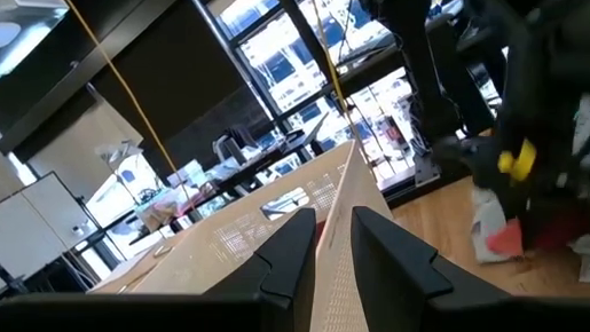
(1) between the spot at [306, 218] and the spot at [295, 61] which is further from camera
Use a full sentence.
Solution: Checking the spot at [306, 218] against the spot at [295, 61], the farther from the camera turns out to be the spot at [295, 61].
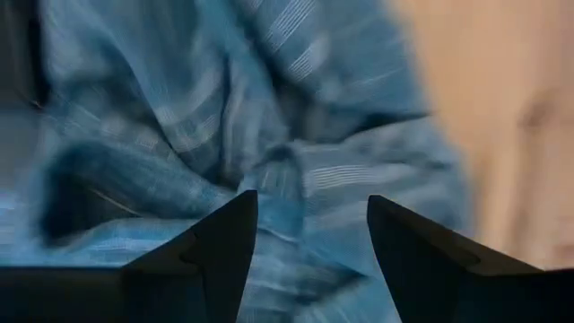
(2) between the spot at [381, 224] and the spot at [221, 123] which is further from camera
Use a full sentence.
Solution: Checking the spot at [381, 224] against the spot at [221, 123], the farther from the camera turns out to be the spot at [221, 123].
